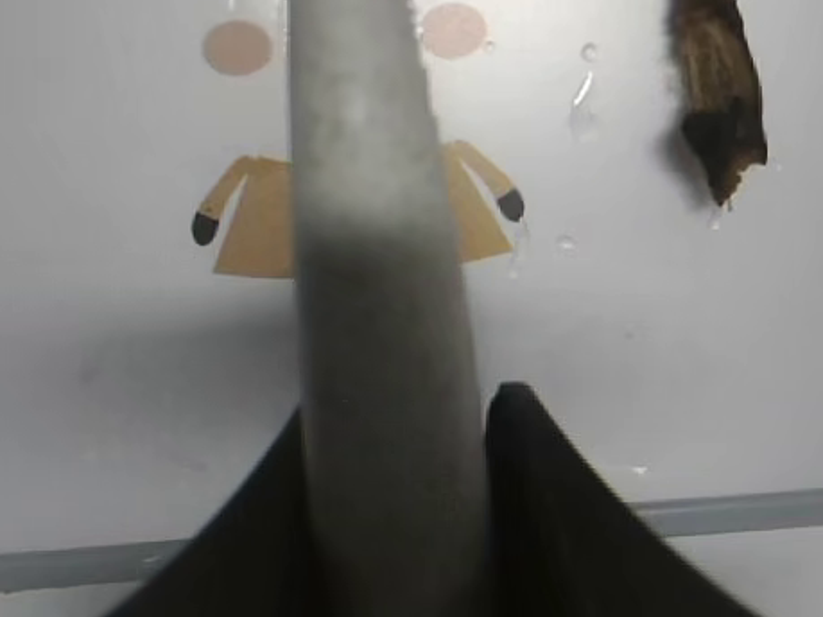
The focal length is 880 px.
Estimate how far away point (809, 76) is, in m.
0.179
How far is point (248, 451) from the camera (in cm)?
19.0
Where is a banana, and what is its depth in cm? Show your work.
Pixel: (723, 131)
Edges: (677, 46), (745, 40)
Span in the image = √((745 − 677)² + (46 − 40)²) = 68 px
Actual span ≈ 1.3 cm
Distance = focal length × actual span ÷ span in the image = 880 × 1.3 ÷ 68 = 16.8 cm
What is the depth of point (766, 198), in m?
0.182
